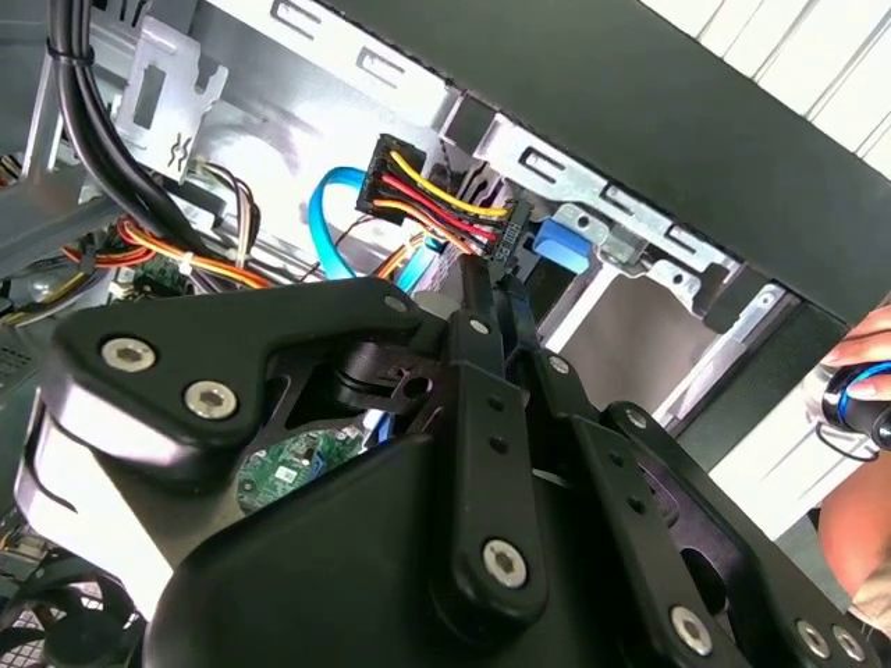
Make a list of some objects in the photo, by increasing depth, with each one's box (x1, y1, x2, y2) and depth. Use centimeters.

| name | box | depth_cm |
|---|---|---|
| blue flat cable | [308, 167, 365, 280] | 16.2 |
| black cable bundle | [47, 0, 213, 256] | 17.7 |
| orange wire | [118, 220, 273, 289] | 23.3 |
| blue flat cable | [397, 245, 439, 294] | 24.5 |
| orange wire | [376, 246, 408, 278] | 25.9 |
| orange wire | [61, 248, 156, 269] | 28.4 |
| green circuit board | [134, 256, 189, 296] | 32.0 |
| black cooling fan | [0, 552, 145, 668] | 33.1 |
| green circuit board | [237, 427, 363, 514] | 38.8 |

